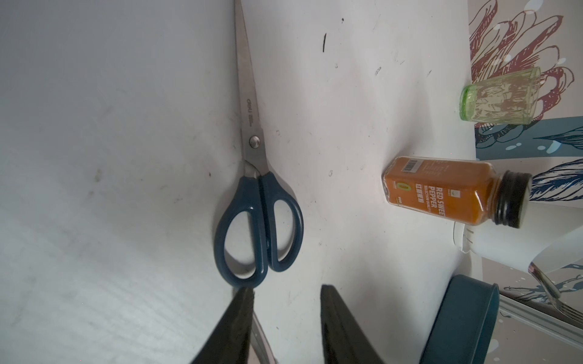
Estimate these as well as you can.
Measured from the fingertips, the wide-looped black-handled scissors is 6 cm away.
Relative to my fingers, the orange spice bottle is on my right.
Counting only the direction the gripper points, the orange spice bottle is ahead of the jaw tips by 9 cm.
